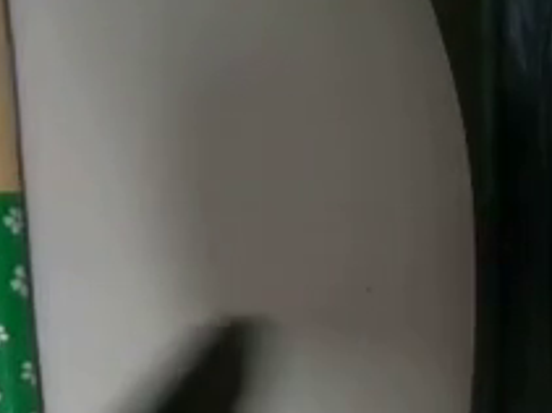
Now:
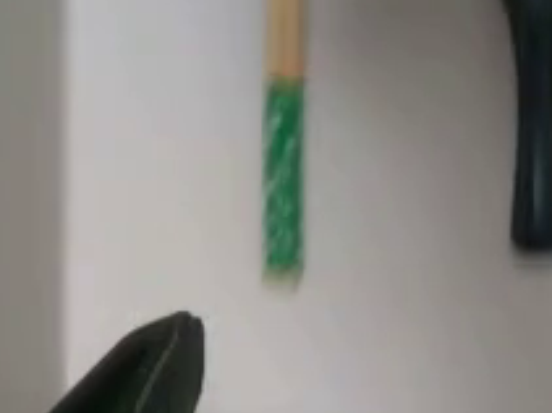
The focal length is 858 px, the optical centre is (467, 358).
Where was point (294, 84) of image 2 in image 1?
out of view
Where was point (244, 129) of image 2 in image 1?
out of view
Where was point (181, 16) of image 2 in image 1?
out of view
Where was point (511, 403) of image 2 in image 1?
out of view
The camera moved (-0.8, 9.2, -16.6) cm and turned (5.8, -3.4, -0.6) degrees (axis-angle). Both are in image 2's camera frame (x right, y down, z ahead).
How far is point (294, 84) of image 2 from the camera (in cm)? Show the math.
Same point in image 1: out of view, so can't triangulate
Depth: about 32.3 cm
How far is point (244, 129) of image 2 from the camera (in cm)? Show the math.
Same point in image 1: out of view, so can't triangulate
Depth: about 33.0 cm
